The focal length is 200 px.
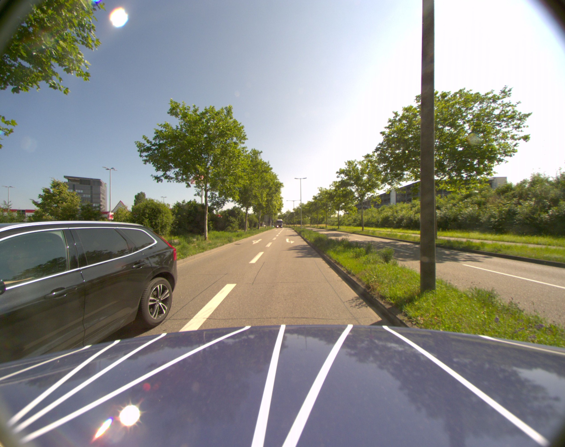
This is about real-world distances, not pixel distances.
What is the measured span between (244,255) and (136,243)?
815 cm

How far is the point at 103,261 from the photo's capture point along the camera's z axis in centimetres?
280

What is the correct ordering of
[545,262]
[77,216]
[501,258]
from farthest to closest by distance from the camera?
[77,216]
[501,258]
[545,262]

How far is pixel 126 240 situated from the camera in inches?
116

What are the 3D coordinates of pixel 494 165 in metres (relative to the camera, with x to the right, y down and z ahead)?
(13.46, -3.82, 12.68)

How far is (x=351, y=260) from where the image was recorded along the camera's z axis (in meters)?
7.24

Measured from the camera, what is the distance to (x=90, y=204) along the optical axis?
1417 cm

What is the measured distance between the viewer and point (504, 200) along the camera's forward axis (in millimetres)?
22645

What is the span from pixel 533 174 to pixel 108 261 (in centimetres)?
3859

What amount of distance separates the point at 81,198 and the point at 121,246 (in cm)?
2536

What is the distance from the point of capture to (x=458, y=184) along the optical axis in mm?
15827

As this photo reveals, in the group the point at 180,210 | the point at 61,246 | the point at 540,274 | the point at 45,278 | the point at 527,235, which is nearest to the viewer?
the point at 45,278

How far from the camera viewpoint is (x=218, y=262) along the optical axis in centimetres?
917

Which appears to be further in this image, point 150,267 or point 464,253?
point 464,253

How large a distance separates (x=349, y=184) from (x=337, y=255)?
24913 millimetres

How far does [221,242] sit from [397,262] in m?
12.3

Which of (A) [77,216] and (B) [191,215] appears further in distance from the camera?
(B) [191,215]

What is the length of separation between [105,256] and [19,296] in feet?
3.23

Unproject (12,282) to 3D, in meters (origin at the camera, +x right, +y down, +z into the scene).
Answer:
(-2.54, 0.53, 1.86)

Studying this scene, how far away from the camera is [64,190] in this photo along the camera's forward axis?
60.6 feet

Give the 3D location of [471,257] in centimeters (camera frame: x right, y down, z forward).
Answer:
(914, 154, 967)

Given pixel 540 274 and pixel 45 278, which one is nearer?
pixel 45 278

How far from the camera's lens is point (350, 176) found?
3076cm
